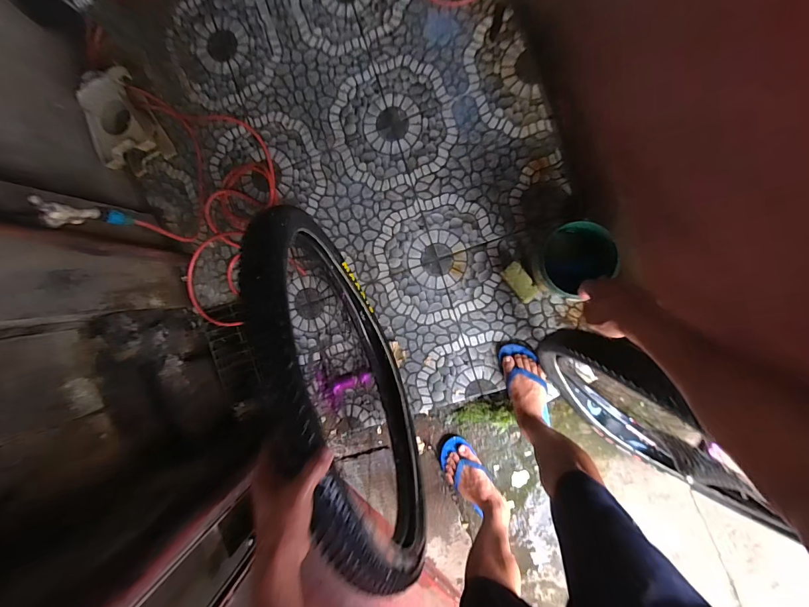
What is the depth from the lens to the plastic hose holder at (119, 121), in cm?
114.2
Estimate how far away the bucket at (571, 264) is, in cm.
93.5
